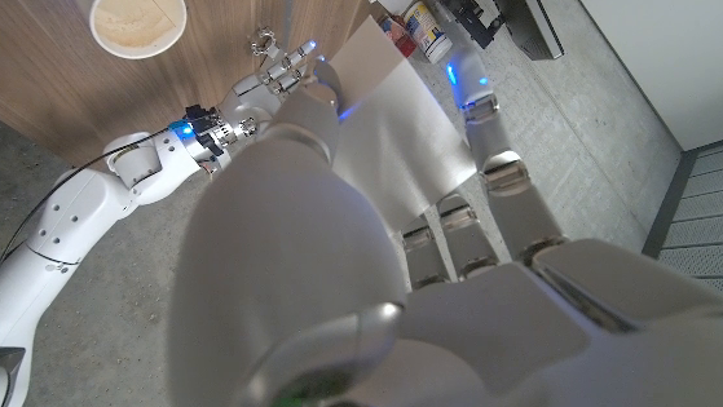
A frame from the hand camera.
Point (x=607, y=189) has a depth from the camera of 149 centimetres.
A string stretched from the cup at (x=140, y=16) to point (x=684, y=253) would measure 203 centimetres.
Measured from the camera, the cup at (x=140, y=16) is 33 centimetres away.
The 3D distance between point (x=658, y=137) and point (x=263, y=89) comes to 242 centimetres.
Comparing point (x=684, y=253) and point (x=263, y=89), the more distant object is point (x=684, y=253).
In camera coordinates, point (x=624, y=30) has a depth of 173 centimetres.
Depth comparison of point (x=468, y=198) and point (x=662, y=32): the farther is point (x=662, y=32).
